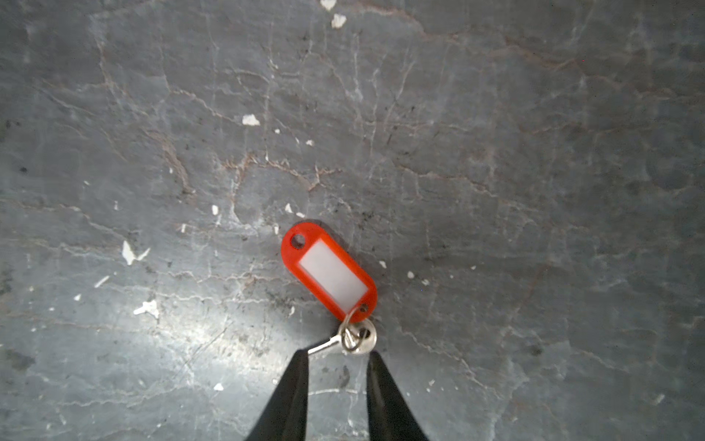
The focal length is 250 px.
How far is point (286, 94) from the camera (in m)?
0.10
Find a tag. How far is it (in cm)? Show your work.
Position in the image: (317, 261)
Edge pixels: (288, 231), (370, 314)
Apparent span = sqrt((370 - 288)^2 + (314 - 231)^2) = 117 px
Actual span: about 5.0 cm
Depth = focal length * actual span / apparent span = 250 * 5.0 / 117 = 10.7 cm
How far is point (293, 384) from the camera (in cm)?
7.5
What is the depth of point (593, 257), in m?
0.11
